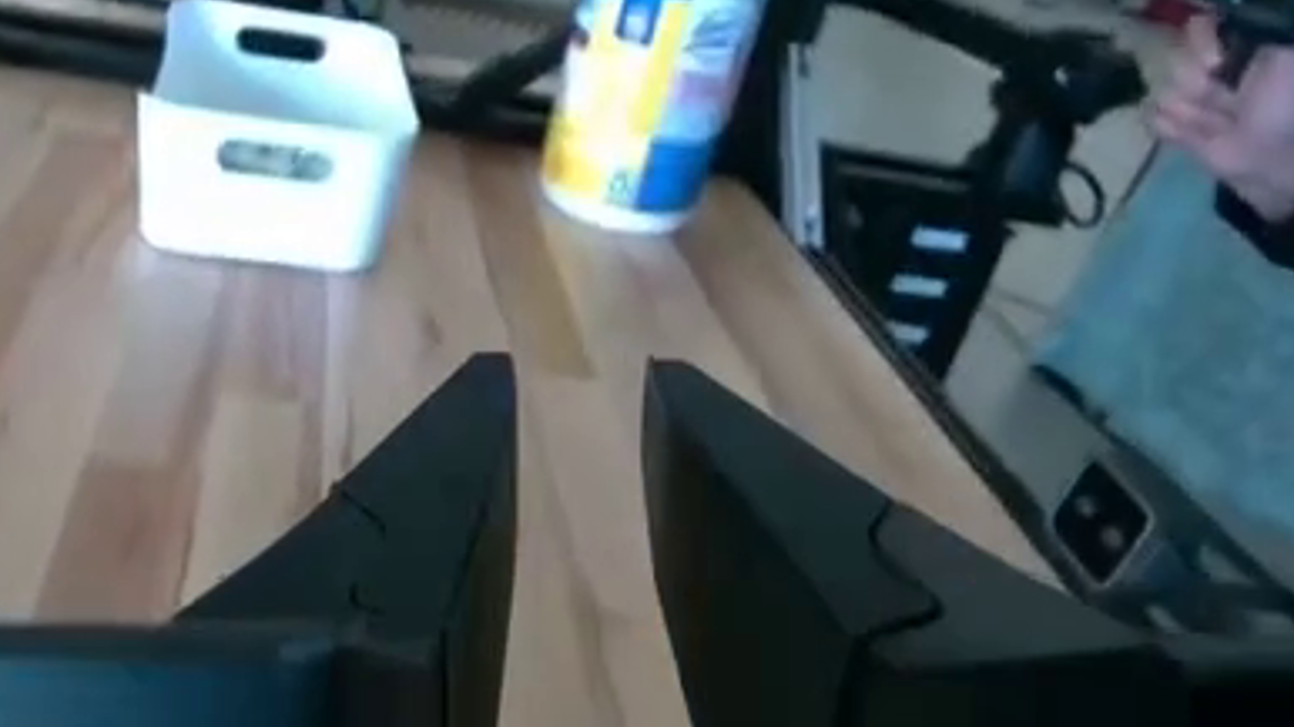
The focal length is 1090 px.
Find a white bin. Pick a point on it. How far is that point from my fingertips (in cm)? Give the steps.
Where the fingertips would meet: pixel (600, 417), depth ~ 11.0 cm
White bin: pixel (303, 65), depth ~ 69.7 cm
Ahead = object depth - fingertip depth = 69.7 - 11.0 = 58.7 cm
Right of the fingertips ~ -13.6 cm
Down from the fingertips ~ -12.3 cm
Total distance = sqrt(ahead**2 + right**2 + down**2) = sqrt(58.7**2 + (-13.6)**2 + (-12.3)**2) = 61.5 cm
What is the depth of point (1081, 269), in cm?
271.9
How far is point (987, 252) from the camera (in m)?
0.89
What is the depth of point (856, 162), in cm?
88.1
